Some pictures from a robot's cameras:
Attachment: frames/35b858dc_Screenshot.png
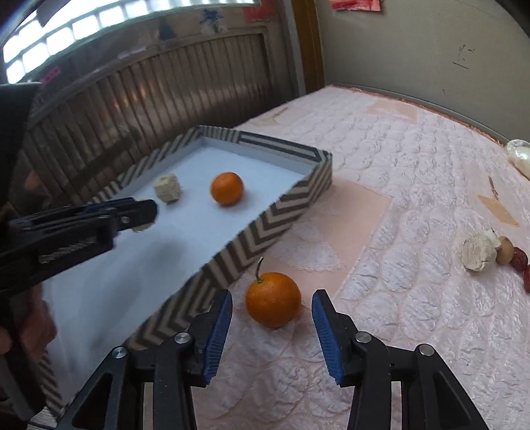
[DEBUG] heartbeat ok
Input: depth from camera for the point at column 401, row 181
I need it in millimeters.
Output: It's about 202 mm away.
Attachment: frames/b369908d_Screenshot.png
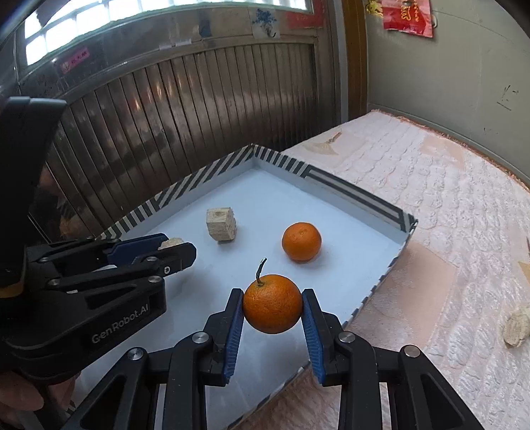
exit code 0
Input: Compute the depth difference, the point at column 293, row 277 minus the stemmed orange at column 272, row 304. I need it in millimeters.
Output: Around 71 mm deeper.
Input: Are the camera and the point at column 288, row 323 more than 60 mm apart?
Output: Yes.
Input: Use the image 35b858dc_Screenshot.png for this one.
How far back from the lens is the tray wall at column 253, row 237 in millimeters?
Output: Maybe 146 mm.
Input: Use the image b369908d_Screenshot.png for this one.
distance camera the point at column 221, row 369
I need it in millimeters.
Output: Looks like 59 mm.
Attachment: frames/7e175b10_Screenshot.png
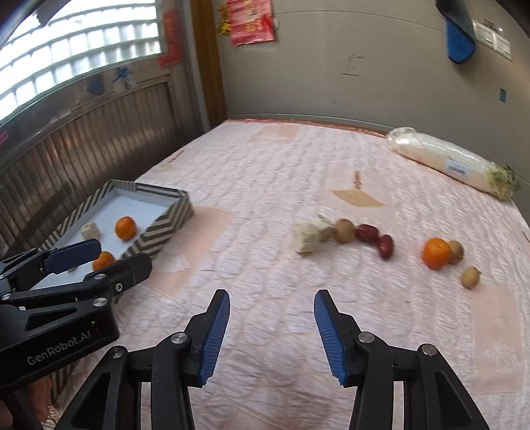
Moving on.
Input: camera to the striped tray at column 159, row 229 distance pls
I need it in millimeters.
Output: That's 233 mm.
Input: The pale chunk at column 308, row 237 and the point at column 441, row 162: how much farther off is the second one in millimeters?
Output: 118 mm behind.
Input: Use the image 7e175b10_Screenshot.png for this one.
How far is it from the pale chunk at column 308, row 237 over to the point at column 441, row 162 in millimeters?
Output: About 355 mm apart.
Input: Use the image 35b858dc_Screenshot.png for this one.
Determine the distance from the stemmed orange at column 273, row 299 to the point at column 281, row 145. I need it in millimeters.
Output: 166 mm
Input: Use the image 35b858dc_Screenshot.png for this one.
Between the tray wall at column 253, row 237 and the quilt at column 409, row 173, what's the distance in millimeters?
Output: roughly 196 mm
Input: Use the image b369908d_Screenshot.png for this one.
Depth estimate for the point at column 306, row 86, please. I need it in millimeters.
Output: 502 mm from the camera.
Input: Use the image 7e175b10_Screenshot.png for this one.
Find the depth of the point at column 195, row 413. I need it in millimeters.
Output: Roughly 103 mm from the viewpoint.
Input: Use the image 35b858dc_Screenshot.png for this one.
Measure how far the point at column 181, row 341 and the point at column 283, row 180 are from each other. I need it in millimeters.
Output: Approximately 184 mm.
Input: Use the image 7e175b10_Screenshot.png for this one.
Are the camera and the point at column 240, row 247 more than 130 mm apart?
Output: Yes.
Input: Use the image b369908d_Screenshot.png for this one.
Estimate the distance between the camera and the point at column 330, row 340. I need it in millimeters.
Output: Looks like 69 mm.
